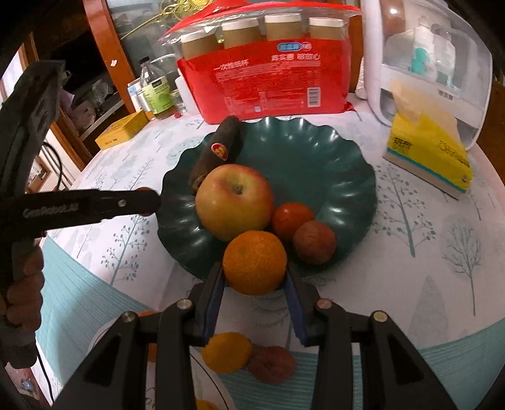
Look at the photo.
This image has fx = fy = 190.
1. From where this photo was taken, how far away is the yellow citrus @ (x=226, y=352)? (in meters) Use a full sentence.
Measured from the camera, the yellow citrus @ (x=226, y=352) is 0.105 meters away.
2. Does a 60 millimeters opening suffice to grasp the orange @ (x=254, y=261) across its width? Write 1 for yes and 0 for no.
1
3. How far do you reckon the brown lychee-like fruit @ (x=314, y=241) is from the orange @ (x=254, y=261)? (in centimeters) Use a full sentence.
The distance from the brown lychee-like fruit @ (x=314, y=241) to the orange @ (x=254, y=261) is 5.1 centimeters.
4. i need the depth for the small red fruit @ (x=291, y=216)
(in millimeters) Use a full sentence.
From where the picture was taken, the small red fruit @ (x=291, y=216) is about 149 millimeters away.
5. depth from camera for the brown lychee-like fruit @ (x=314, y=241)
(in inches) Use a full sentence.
The brown lychee-like fruit @ (x=314, y=241) lies at roughly 5.1 inches from the camera.
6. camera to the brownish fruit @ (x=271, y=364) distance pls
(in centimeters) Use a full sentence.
The depth of the brownish fruit @ (x=271, y=364) is 9.6 centimeters.
